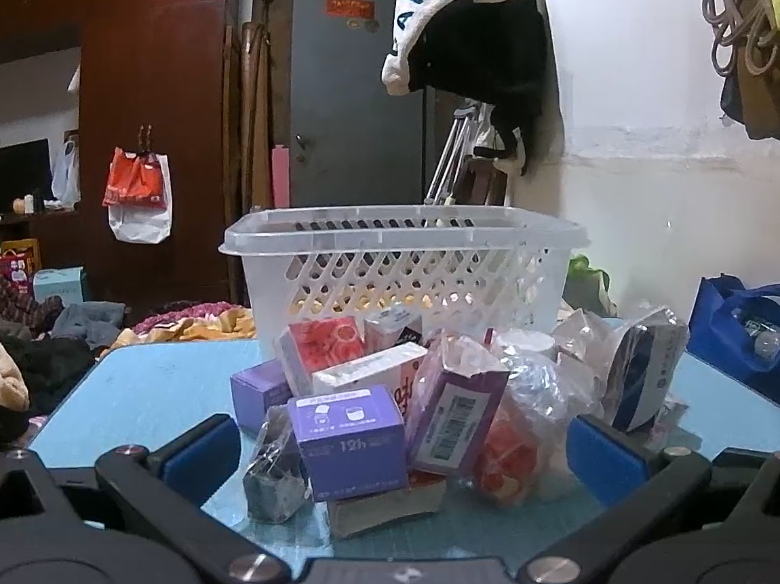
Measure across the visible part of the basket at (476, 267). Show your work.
True size ≈ 25.1 cm
Edge pixels: (248, 286), (570, 254)
Size in pixels = √((570 − 248)² + (286 − 254)²) = 324 px
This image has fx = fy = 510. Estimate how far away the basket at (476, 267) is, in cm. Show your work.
Distance = focal length × true size / size in pixels = 510 × 25.1 / 324 = 39.5 cm
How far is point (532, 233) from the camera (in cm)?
36.2
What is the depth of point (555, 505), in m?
0.26
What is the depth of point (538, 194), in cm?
153.0
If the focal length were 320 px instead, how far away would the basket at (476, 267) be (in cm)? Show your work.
Distance = focal length × true size / size in pixels = 320 × 25.1 / 324 = 24.8 cm
